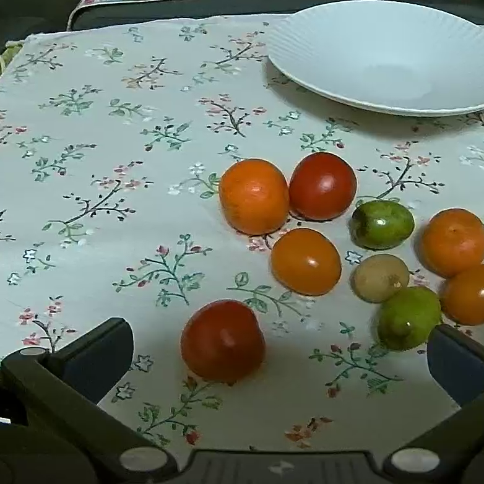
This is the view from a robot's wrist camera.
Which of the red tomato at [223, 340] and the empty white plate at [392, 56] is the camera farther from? empty white plate
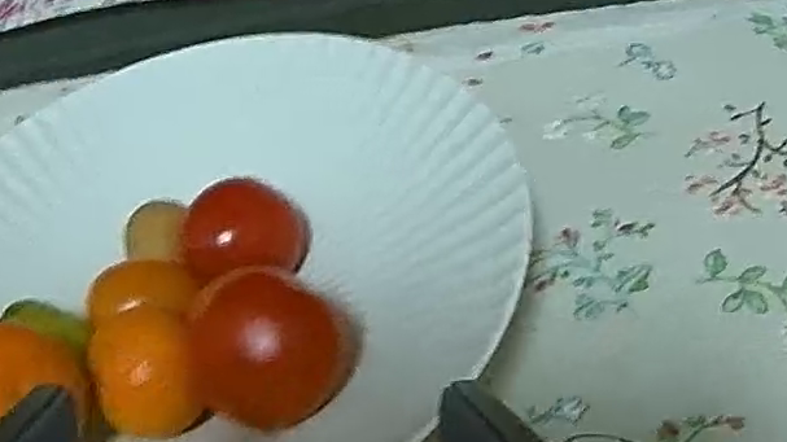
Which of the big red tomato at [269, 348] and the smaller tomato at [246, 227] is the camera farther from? smaller tomato
